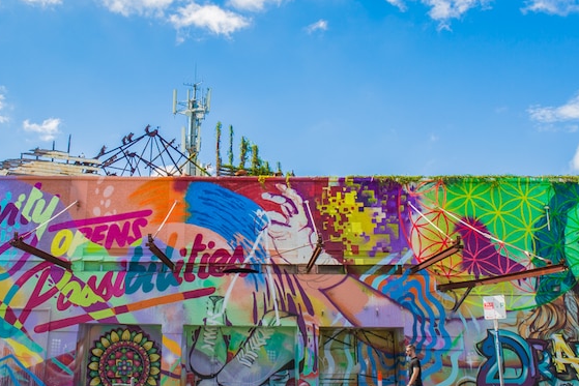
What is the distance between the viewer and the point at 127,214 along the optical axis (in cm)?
1645

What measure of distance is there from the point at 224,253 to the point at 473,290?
656cm

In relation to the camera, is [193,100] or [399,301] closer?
[399,301]

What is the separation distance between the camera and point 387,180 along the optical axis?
17.1 metres

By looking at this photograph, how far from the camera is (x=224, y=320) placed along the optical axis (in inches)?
628

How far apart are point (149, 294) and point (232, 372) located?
293 cm

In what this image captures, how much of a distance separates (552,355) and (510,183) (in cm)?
450

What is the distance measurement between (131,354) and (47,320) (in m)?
2.34

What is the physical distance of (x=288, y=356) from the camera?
16186 millimetres

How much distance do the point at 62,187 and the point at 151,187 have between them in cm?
248

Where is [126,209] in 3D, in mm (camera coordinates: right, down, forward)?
(-4398, 451, 16484)

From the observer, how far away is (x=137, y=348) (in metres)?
16.0

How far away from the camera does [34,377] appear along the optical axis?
1543cm

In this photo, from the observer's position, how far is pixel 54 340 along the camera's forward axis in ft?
51.4

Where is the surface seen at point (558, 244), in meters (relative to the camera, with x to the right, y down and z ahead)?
(7.08, 1.35, 16.92)

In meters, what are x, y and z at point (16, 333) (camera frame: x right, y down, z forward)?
(-7.04, 3.63, 15.65)

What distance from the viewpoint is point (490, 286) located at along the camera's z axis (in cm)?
1659

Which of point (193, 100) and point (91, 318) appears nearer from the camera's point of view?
point (91, 318)

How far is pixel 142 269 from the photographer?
1615cm

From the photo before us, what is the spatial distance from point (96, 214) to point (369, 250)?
736 cm
